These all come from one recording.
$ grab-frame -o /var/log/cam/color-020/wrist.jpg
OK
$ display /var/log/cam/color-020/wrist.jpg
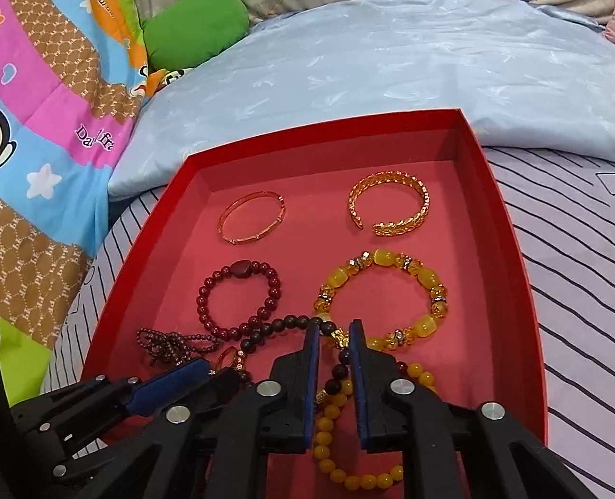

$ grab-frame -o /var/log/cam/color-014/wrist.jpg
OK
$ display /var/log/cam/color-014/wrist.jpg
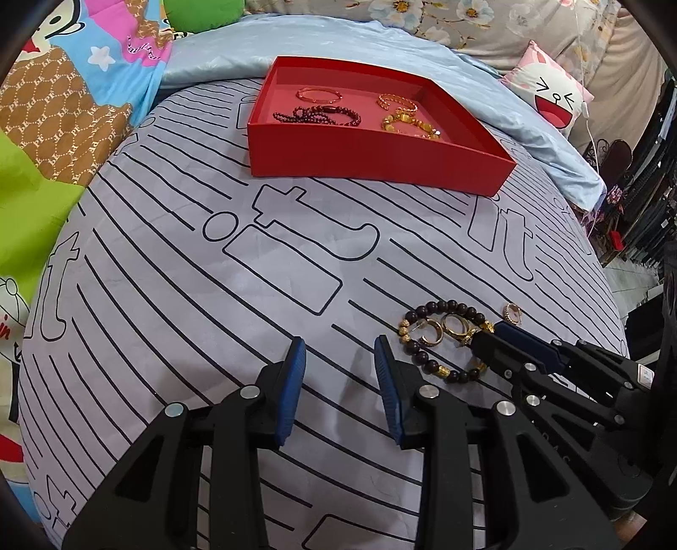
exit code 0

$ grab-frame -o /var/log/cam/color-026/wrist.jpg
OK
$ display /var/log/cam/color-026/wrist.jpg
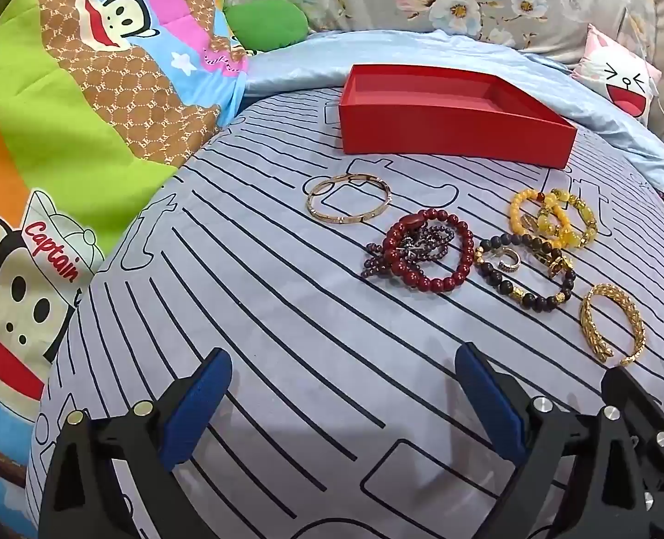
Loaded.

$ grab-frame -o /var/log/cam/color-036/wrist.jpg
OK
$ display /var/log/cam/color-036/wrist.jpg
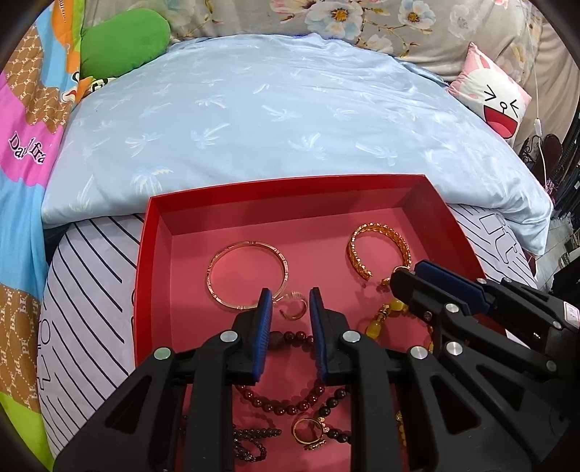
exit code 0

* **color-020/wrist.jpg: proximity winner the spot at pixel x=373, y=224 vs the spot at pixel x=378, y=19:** spot at pixel x=373, y=224
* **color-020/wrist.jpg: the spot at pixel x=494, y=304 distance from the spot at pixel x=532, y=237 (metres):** 0.063
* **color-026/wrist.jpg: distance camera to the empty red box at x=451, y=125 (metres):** 0.209
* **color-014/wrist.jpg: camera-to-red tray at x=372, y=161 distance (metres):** 0.190
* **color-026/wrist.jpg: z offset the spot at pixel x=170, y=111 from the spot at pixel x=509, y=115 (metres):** 0.154
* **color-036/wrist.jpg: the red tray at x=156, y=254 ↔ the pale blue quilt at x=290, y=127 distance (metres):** 0.184
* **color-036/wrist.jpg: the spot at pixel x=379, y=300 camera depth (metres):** 0.162
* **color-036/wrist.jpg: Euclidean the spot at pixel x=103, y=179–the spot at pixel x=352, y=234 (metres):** 0.244
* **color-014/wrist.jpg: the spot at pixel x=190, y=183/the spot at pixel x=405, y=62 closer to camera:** spot at pixel x=190, y=183
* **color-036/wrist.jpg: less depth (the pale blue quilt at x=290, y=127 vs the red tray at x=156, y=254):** red tray
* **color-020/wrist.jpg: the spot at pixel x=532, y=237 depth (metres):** 0.149
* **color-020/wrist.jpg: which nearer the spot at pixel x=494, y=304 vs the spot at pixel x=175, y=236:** spot at pixel x=494, y=304
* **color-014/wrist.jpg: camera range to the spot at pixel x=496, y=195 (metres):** 0.242
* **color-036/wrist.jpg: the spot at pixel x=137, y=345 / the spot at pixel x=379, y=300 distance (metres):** 0.169
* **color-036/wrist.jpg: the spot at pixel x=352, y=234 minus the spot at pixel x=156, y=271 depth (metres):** 0.058
